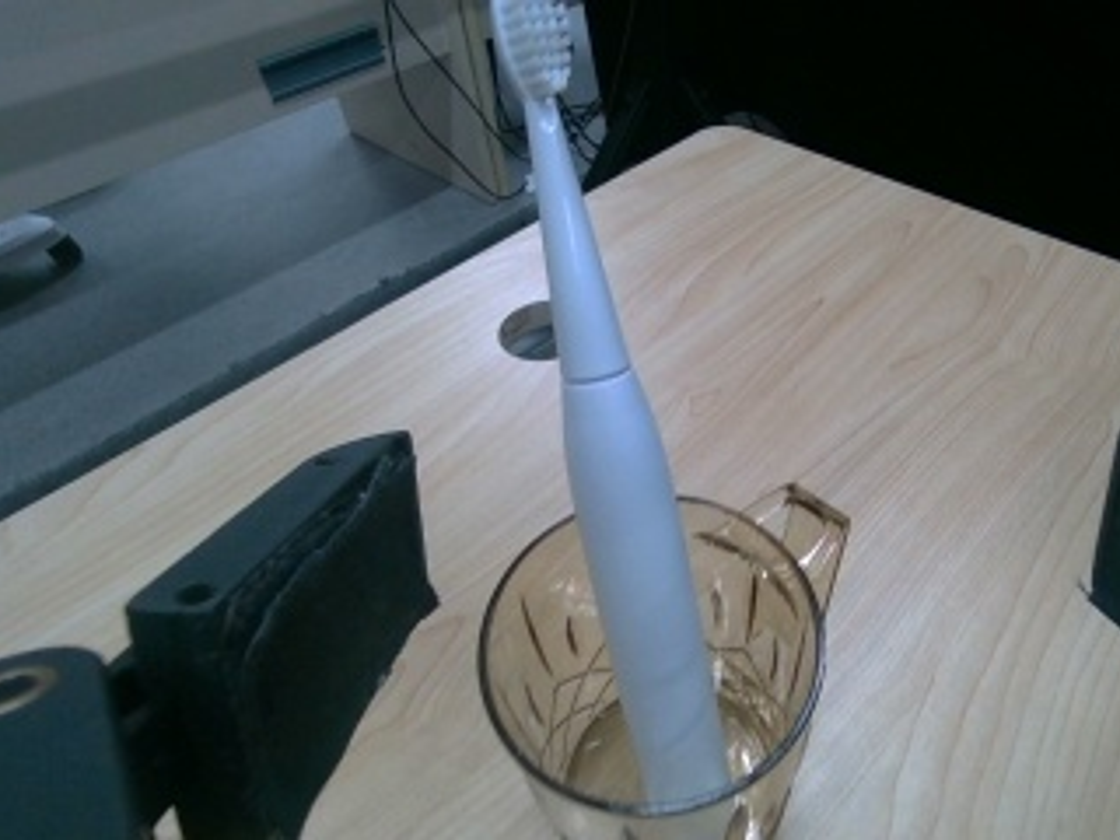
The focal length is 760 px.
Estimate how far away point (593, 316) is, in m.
0.159
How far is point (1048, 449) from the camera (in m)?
0.333
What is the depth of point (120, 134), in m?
1.089
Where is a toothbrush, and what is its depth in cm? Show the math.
Location: (621, 481)
Opposite edges: (563, 406), (642, 389)
Apparent span = √((642 − 563)² + (406 − 389)²) = 81 px
Physical span ≈ 1.7 cm
Distance from the camera = focal length × physical span / apparent span = 760 × 1.7 / 81 = 16.0 cm
